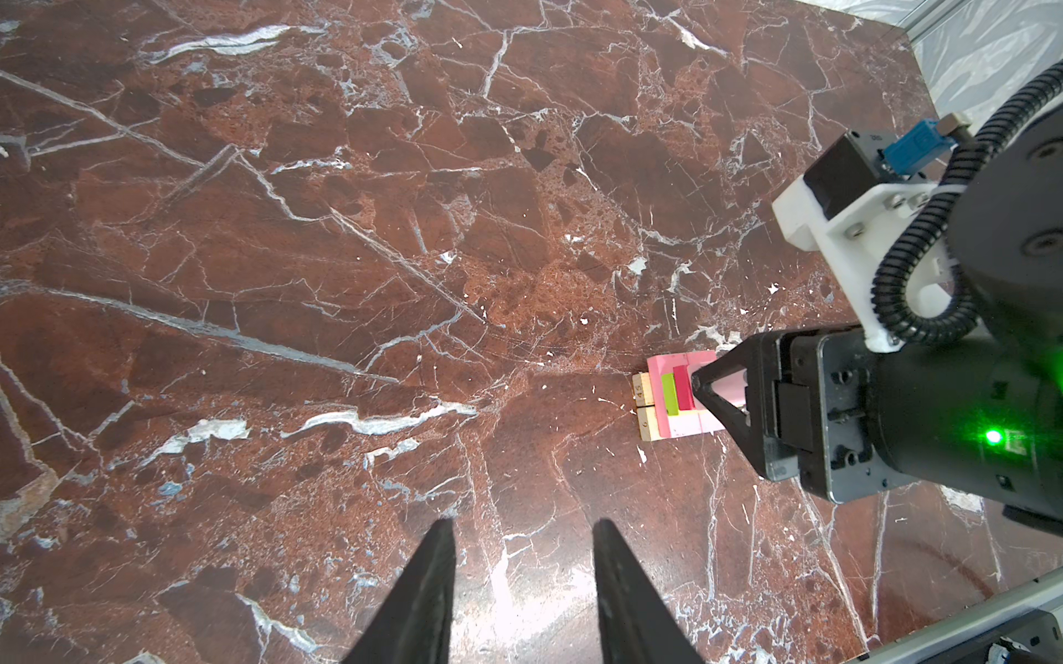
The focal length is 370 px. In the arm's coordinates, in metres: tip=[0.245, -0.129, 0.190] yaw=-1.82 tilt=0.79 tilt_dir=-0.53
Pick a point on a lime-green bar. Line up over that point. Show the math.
Lime-green bar: at (670, 377)
Where the gripper would land: (455, 483)
Gap right in the image ≈ 0.151 m
Gap up in the image ≈ 0.070 m
Image right, in the arm's axes = (cos(yaw), sin(yaw)) = (cos(-1.82), sin(-1.82)) = (-0.247, -0.969)
Image up, in the arm's axes = (-sin(yaw), cos(yaw)) = (0.969, -0.247)
Move = gap right × image right + gap up × image up = 0.151 × (-0.247, -0.969) + 0.070 × (0.969, -0.247) = (0.031, -0.164) m
Goal = tip + move = (0.245, -0.129) + (0.031, -0.164) = (0.276, -0.293) m
Length of the move = √(0.031² + (-0.164)²) = 0.167 m
Lined up before the move (within 0.02 m)? 0.167 ≥ 0.02, so no
